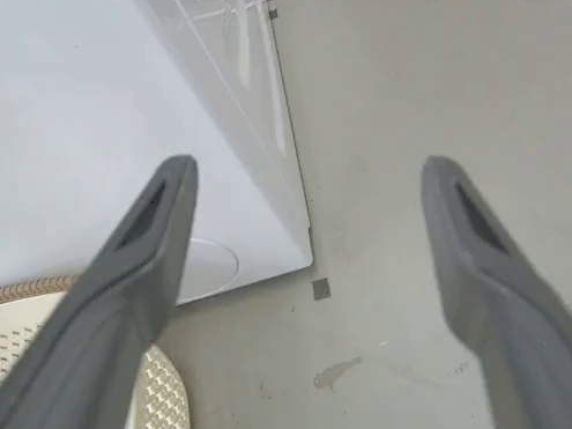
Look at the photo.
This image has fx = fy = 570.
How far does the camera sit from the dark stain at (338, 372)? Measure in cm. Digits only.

51.6

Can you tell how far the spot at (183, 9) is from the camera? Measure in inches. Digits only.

14.1

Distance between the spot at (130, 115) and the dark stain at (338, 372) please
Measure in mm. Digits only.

296

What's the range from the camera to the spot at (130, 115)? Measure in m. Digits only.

0.351

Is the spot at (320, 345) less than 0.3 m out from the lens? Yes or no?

no

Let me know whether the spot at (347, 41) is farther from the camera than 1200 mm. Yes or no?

no

